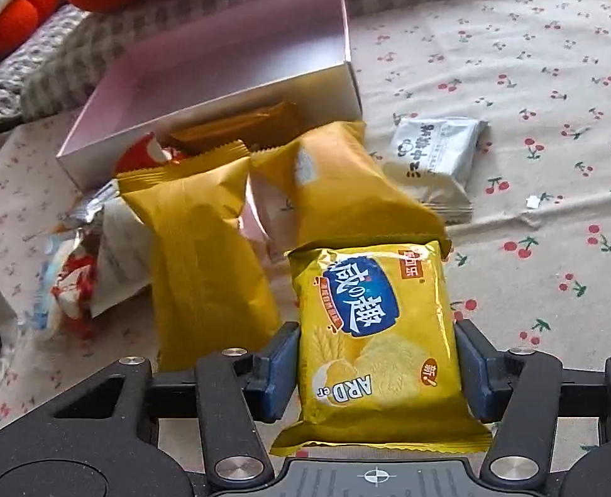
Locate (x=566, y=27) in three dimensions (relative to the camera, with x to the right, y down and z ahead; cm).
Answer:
(21.6, -18.6, 32.0)

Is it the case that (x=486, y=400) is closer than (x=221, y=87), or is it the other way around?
(x=486, y=400)

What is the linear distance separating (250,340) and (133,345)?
0.326ft

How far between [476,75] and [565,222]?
0.15 metres

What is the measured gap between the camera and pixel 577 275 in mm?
193

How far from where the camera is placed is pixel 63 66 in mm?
492

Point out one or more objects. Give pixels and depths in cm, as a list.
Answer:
- yellow cracker packet [379,336]: 11.9 cm
- white packet [437,153]: 25.1 cm

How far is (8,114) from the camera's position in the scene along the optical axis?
54.4 centimetres

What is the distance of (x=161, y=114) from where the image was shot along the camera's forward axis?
1.376 ft

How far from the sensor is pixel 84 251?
11.00 inches

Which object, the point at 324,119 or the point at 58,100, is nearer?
the point at 324,119

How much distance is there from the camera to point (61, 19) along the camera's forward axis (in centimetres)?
69.8

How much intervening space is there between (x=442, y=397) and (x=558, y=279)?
12.4cm

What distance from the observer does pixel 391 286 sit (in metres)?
0.13

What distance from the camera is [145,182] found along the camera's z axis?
0.750 feet

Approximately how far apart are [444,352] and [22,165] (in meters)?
0.54

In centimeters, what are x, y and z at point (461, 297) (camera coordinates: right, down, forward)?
(7.1, 2.3, 20.9)

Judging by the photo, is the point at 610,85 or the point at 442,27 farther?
the point at 442,27
